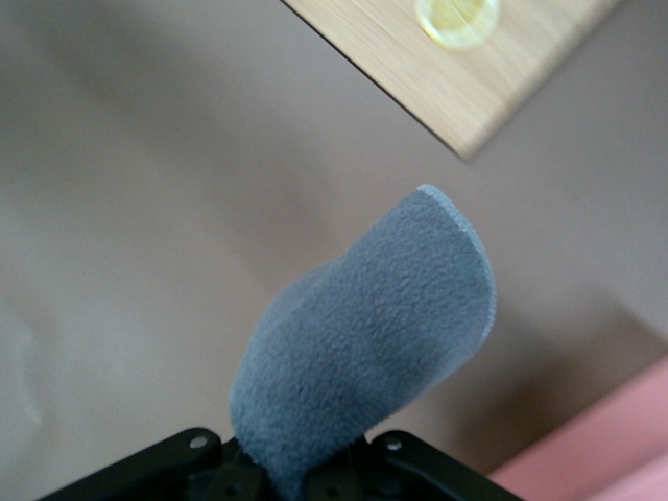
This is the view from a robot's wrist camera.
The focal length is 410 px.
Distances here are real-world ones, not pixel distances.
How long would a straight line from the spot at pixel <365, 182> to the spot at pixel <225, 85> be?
about 6.7 inches

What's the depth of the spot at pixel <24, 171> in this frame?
about 19.2 inches

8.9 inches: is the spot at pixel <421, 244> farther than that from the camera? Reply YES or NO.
NO

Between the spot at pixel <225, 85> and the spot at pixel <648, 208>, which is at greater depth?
the spot at pixel <225, 85>

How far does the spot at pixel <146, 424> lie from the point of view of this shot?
about 20.5 inches

